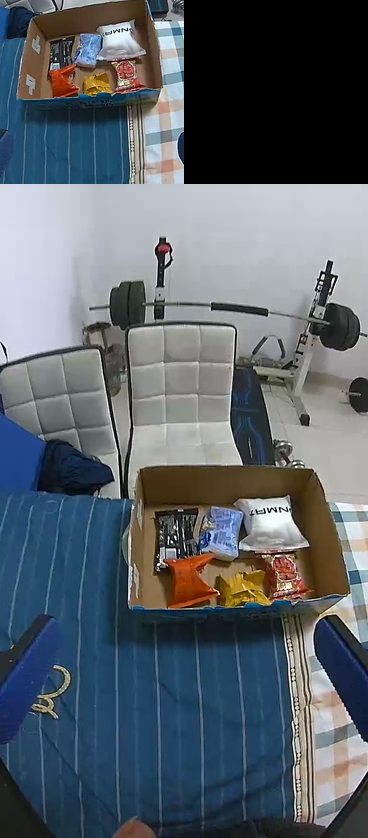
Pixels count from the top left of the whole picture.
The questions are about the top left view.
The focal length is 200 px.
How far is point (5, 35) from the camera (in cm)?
101.5
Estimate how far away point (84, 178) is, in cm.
44.2
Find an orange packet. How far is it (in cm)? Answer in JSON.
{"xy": [62, 81], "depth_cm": 51.6}
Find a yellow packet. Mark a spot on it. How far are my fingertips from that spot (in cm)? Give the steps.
Where the fingertips would meet: at (97, 129), depth: about 12.9 cm
Yellow packet: at (95, 83), depth: about 50.1 cm
Forward = object depth - fingertip depth = 50.1 - 12.9 = 37.2 cm
Right of the fingertips: about 0.0 cm
Down from the fingertips: about -1.4 cm
Total distance = sqrt(forward^2 + right^2 + down^2) = sqrt(37.2^2 + 0.0^2 + (-1.4)^2) = 37.2 cm
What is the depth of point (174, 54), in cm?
52.9
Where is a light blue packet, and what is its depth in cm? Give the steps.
Position in the image: (87, 48)
Edges: (84, 66), (92, 34)
Span in pixels = sqrt((92 - 84)^2 + (66 - 34)^2) = 33 px
True span: about 9.7 cm
Depth = focal length * true span / span in pixels = 200 * 9.7 / 33 = 58.8 cm
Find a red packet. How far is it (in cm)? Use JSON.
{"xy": [125, 75], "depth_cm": 49.7}
